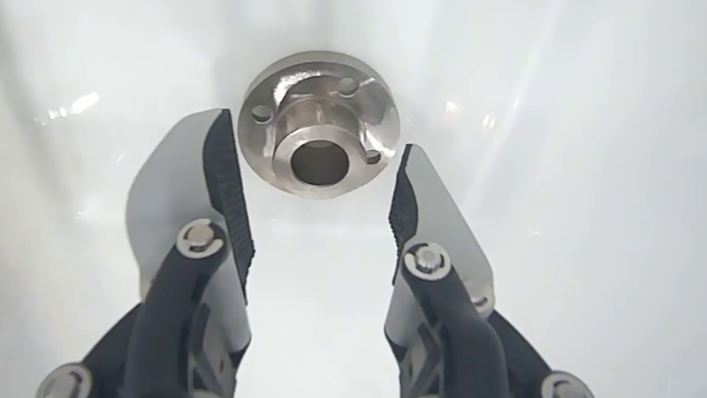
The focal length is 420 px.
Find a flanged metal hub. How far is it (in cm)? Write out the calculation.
Location: (320, 126)
Endpoints: (319, 51), (319, 198)
Apparent size = 198 - 51 = 147 px
Physical size ≈ 4.7 cm
Depth = focal length · physical size / apparent size = 420 · 4.7 / 147 = 13.4 cm
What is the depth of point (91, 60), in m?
0.136
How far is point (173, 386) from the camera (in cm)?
6.4
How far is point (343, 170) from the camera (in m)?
0.136
